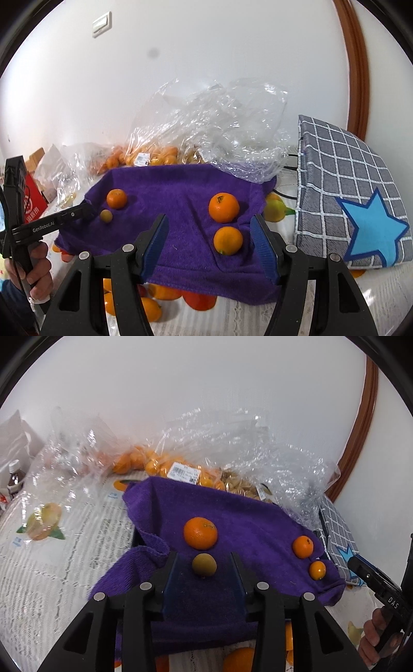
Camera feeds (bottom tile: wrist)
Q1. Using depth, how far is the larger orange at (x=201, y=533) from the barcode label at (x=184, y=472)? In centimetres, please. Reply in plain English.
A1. The estimated distance from the barcode label at (x=184, y=472) to the larger orange at (x=201, y=533) is 16.1 cm.

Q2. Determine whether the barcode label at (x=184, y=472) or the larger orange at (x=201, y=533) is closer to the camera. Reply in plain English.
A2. When the barcode label at (x=184, y=472) and the larger orange at (x=201, y=533) are compared by distance to the camera, the closer is the larger orange.

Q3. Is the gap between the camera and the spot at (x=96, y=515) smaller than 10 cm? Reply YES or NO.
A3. NO

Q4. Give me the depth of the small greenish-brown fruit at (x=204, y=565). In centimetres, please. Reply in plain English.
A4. Relative to the camera, the small greenish-brown fruit at (x=204, y=565) sits at a depth of 15.9 cm.

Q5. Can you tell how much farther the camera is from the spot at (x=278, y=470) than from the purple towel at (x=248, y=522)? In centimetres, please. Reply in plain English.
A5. Behind the purple towel at (x=248, y=522), at a greater camera distance, sits the spot at (x=278, y=470), by 5.4 cm.

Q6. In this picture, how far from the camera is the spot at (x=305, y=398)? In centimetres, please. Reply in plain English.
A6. The spot at (x=305, y=398) sits 31.5 cm from the camera.

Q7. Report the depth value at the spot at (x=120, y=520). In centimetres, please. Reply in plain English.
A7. The spot at (x=120, y=520) lies at roughly 18.9 cm from the camera.

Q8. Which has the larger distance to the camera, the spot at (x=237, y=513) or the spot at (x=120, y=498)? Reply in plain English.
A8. Between the spot at (x=237, y=513) and the spot at (x=120, y=498), the object deeper in the scene is the spot at (x=237, y=513).

